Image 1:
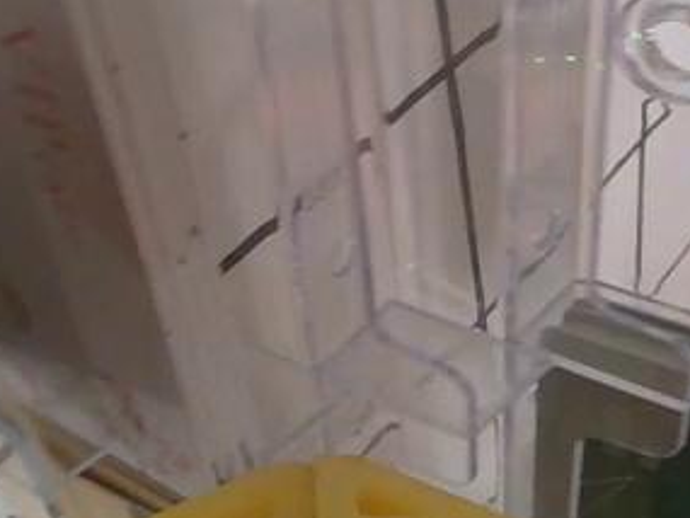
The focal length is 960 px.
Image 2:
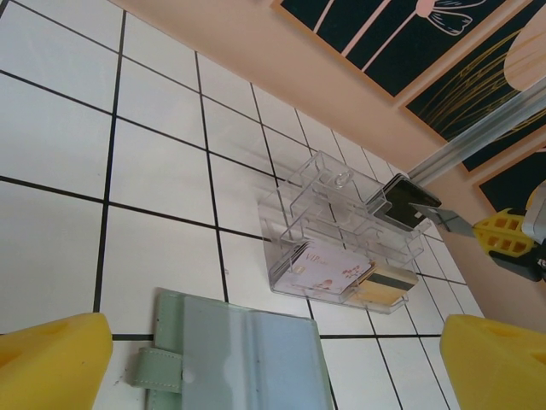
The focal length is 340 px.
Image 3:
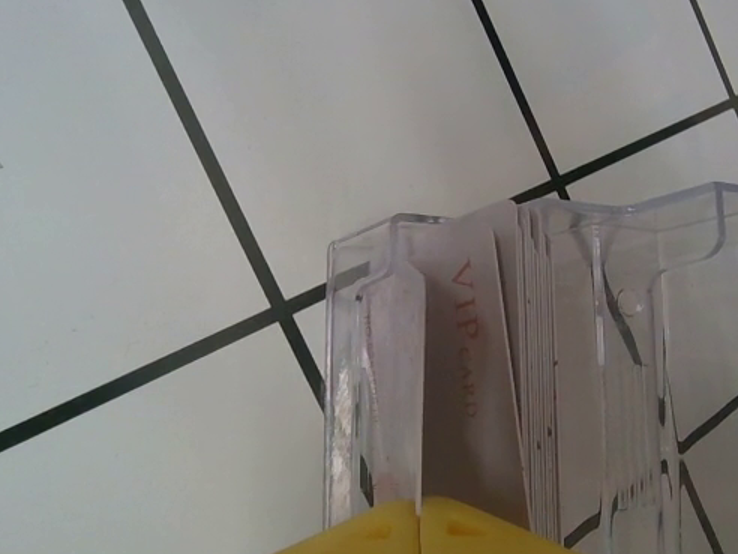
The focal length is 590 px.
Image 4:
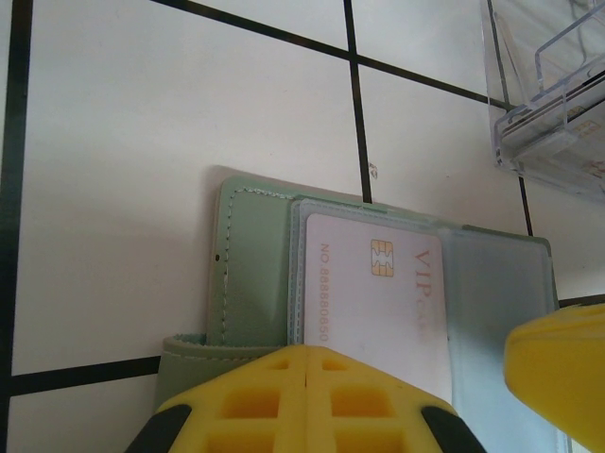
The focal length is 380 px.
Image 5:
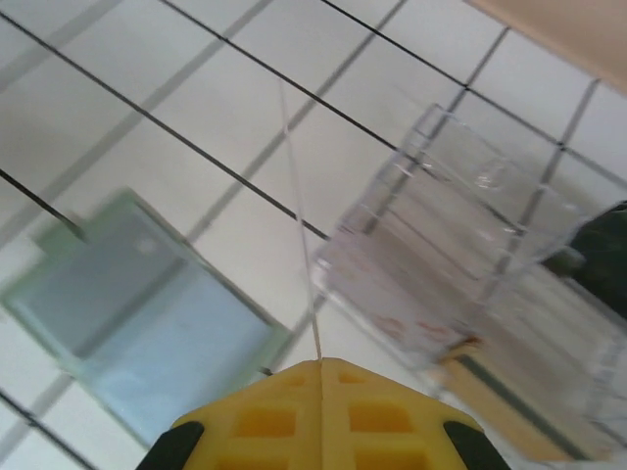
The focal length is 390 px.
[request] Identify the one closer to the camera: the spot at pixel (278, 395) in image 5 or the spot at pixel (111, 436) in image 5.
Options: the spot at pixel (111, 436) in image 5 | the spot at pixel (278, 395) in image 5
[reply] the spot at pixel (278, 395) in image 5
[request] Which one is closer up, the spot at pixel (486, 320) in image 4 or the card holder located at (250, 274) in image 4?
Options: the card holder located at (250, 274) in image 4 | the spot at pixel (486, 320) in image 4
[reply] the card holder located at (250, 274) in image 4
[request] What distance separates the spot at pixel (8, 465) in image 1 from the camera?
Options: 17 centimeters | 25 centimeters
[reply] 17 centimeters
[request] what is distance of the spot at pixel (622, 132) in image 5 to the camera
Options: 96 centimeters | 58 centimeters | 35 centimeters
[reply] 35 centimeters
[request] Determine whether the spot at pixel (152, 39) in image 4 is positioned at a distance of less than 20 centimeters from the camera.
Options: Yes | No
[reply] Yes
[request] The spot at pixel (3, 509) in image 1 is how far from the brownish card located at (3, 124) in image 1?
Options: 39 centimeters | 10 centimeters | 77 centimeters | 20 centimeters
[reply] 10 centimeters
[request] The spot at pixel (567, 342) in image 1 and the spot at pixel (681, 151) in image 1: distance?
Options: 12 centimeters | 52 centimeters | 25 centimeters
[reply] 25 centimeters
